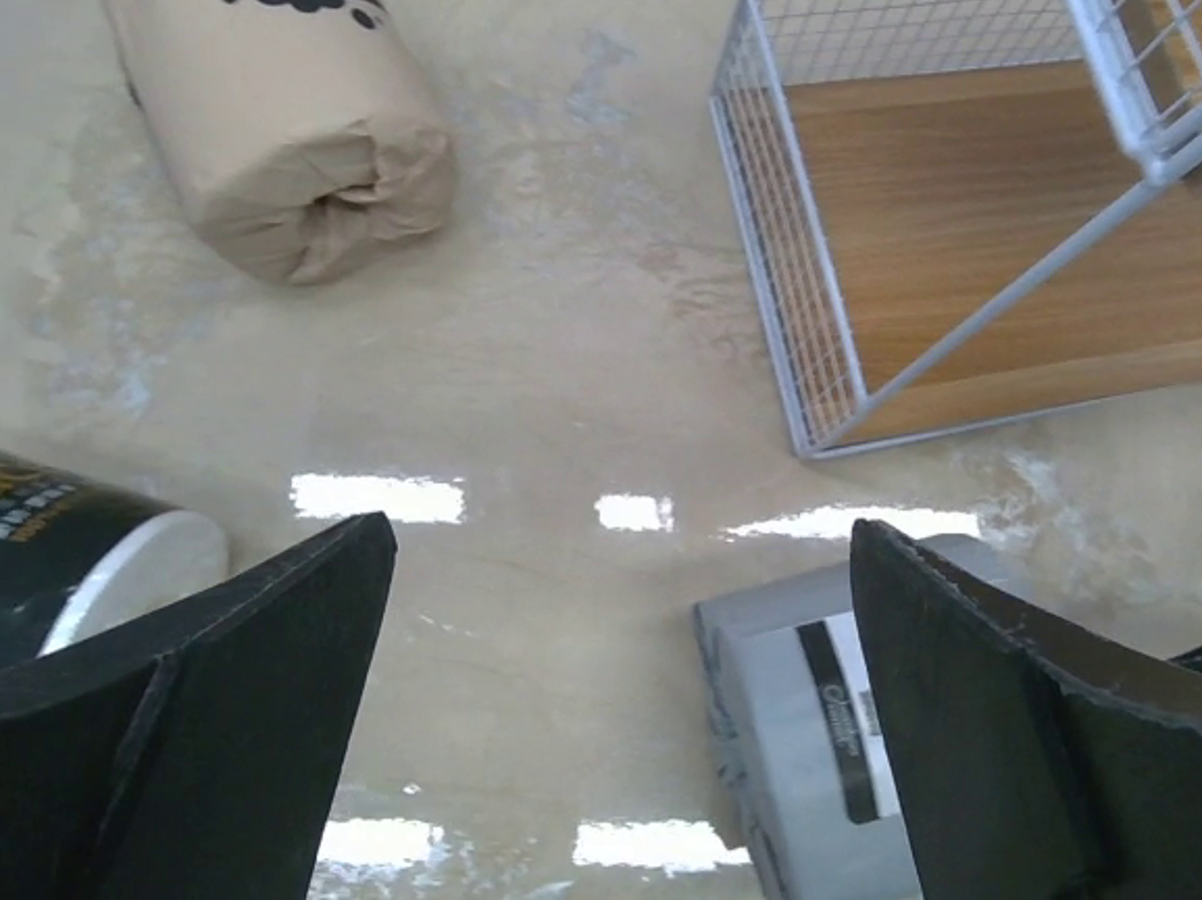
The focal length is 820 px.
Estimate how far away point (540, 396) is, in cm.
37.0
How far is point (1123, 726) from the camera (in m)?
0.066
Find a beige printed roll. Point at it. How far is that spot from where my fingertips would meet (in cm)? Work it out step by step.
Where the fingertips would meet: pixel (618, 541), depth ≈ 14.8 cm
Beige printed roll: pixel (276, 98), depth ≈ 28.6 cm
Forward = object depth − fingertip depth = 28.6 − 14.8 = 13.8 cm
Right of the fingertips ≈ -13.0 cm
Down from the fingertips ≈ -13.4 cm
Straight-line distance = √(forward² + right² + down²) = √(13.8² + (-13.0)² + (-13.4)²) = 23.2 cm
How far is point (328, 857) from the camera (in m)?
0.310
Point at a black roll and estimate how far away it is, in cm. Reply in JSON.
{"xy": [67, 561], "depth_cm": 24.3}
